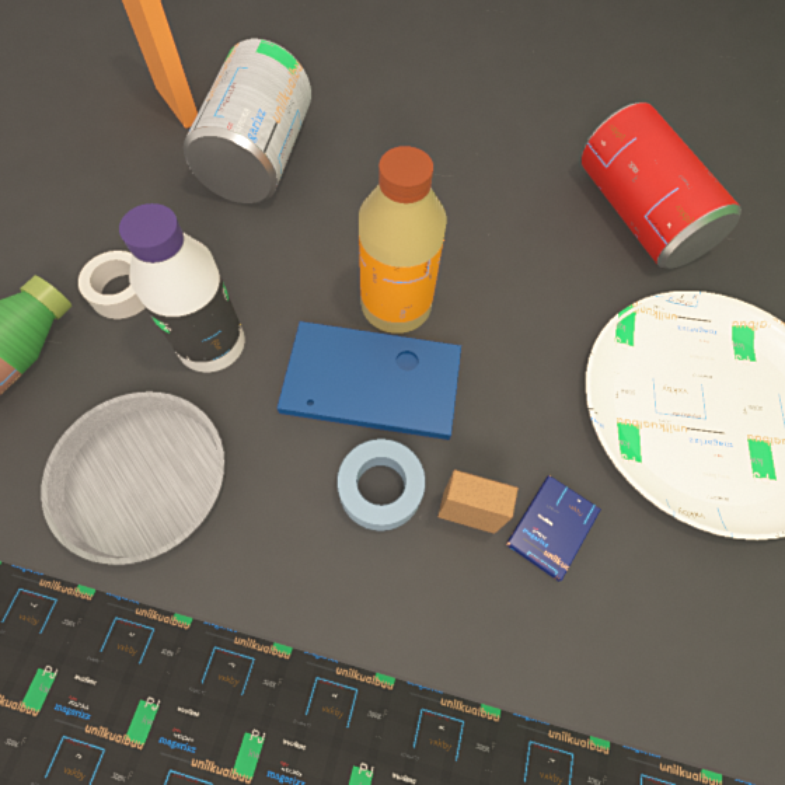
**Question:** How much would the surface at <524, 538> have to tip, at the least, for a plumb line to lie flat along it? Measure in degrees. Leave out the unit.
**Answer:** 90

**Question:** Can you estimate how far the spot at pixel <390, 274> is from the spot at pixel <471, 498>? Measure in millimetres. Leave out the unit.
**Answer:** 148

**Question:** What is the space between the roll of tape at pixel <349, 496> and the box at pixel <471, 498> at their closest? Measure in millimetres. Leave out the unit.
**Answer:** 13

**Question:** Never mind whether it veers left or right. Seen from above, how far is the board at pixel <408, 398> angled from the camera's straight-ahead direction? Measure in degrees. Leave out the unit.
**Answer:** 86

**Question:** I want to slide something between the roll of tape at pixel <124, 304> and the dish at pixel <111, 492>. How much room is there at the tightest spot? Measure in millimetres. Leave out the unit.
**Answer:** 75

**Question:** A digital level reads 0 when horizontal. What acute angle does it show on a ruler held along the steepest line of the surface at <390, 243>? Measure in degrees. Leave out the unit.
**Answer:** 63

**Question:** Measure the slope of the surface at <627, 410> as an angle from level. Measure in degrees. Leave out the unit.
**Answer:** 0

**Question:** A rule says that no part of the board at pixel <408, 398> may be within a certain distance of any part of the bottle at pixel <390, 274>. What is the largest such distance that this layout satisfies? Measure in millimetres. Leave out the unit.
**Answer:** 8

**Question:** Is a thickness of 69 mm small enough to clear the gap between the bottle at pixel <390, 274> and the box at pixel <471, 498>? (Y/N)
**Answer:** Y

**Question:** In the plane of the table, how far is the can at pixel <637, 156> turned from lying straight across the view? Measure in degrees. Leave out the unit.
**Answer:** 66

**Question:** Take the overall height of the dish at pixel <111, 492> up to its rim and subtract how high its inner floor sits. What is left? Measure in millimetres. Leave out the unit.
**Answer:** 15

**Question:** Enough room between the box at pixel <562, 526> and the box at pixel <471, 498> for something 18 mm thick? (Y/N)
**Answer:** N

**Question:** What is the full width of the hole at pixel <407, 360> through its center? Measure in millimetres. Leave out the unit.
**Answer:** 16

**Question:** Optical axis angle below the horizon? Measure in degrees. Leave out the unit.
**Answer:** 66

